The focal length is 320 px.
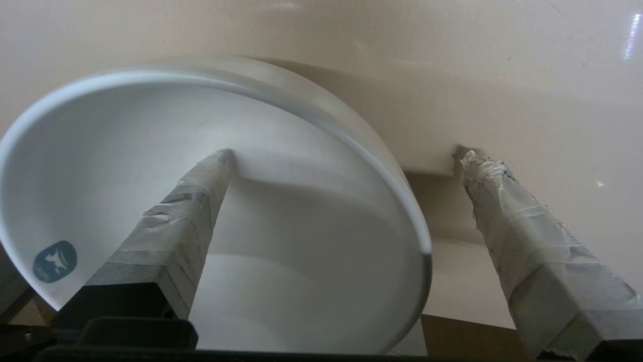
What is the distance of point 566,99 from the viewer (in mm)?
110

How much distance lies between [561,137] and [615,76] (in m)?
0.024

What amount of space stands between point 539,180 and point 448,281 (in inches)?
2.59

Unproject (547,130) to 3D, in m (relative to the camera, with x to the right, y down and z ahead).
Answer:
(0.081, -0.019, 0.117)

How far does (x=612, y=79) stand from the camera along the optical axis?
4.09 inches

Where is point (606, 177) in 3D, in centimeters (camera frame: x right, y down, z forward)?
(10.8, -0.2, 12.2)

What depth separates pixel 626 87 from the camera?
0.104 metres

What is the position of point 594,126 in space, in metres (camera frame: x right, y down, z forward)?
(0.095, -0.020, 0.113)

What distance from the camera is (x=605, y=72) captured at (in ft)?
0.338

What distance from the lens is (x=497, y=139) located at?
0.121m

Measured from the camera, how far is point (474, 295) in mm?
165

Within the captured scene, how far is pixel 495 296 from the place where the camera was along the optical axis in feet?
0.545

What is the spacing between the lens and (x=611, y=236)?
137mm

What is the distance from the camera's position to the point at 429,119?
0.121m

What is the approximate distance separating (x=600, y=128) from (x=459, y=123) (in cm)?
4.8
